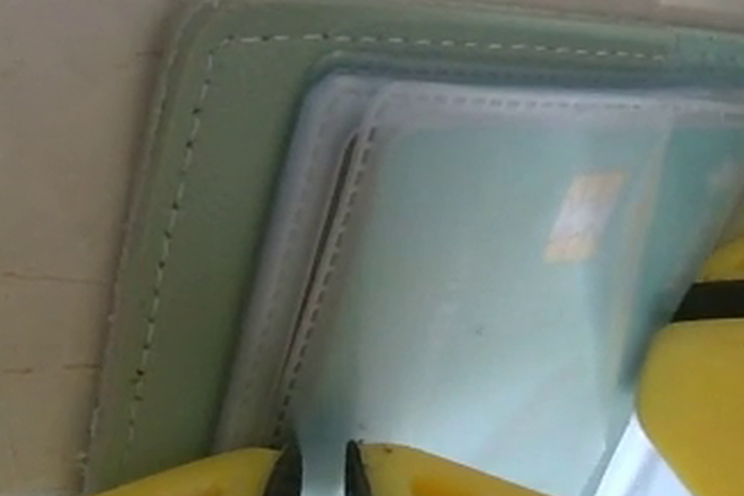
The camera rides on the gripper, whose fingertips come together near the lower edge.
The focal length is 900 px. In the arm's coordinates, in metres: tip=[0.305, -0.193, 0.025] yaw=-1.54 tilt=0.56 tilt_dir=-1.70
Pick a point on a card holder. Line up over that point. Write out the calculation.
Card holder: at (196, 217)
Going straight down, the gripper lands at: (298, 466)
Error right in the image ≈ -0.007 m
Error up in the image ≈ 0.033 m
Image right, in the arm's axes = (cos(yaw), sin(yaw)) = (cos(-1.54), sin(-1.54)) = (0.031, -1.000)
Image up, in the arm's axes = (-sin(yaw), cos(yaw)) = (1.000, 0.031)
Move = error right · image right + error up · image up = -0.007 · (0.031, -1.000) + 0.033 · (1.000, 0.031) = (0.033, 0.008) m
Target = tip + move = (0.305, -0.193) + (0.033, 0.008) = (0.338, -0.185) m
Length of the move = √(0.033² + 0.008²) = 0.034 m
Lined up before moving (within 0.02 m)? 0.034 ≥ 0.02, so no
